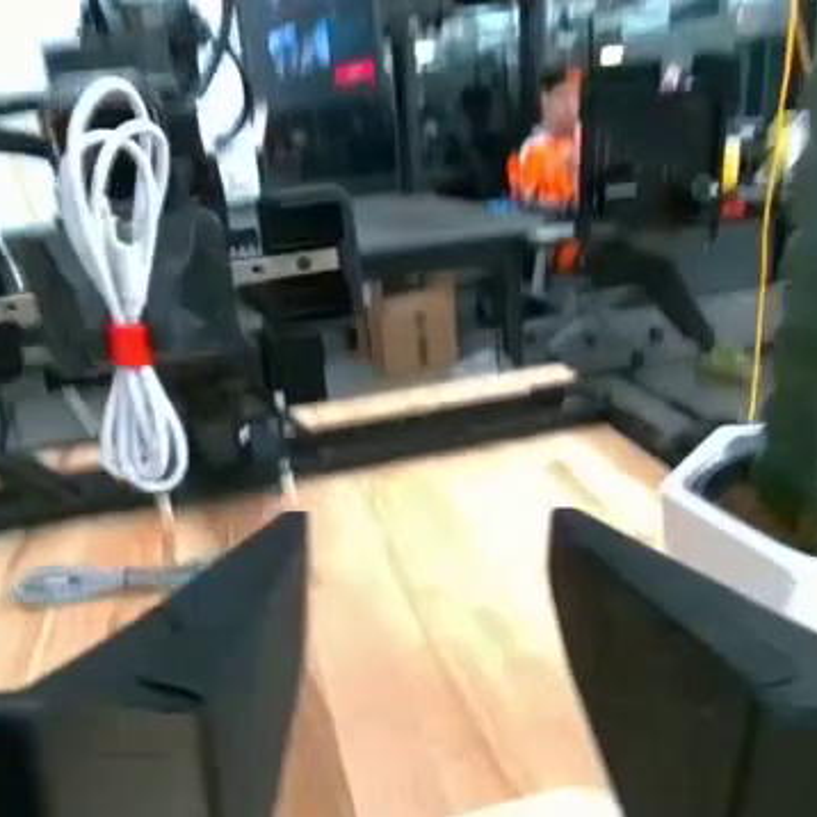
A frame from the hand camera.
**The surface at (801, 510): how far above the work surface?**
Its height is 5.6 inches.

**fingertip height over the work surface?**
The drop is 9.9 inches.

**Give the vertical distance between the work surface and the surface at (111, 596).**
It's 0.0 inches up.

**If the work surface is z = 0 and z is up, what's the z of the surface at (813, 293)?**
Its height is 9.0 inches.

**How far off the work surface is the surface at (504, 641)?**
It's 0.0 inches up.

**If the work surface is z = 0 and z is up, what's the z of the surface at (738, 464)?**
Its height is 5.4 inches.

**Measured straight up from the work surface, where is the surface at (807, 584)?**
It's 5.6 inches up.

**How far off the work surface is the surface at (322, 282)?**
Its height is 9.4 inches.

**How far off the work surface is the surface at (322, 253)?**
It's 9.8 inches up.

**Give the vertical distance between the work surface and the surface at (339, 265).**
It's 9.6 inches up.

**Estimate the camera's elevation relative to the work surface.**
The camera is at 12.2 inches.

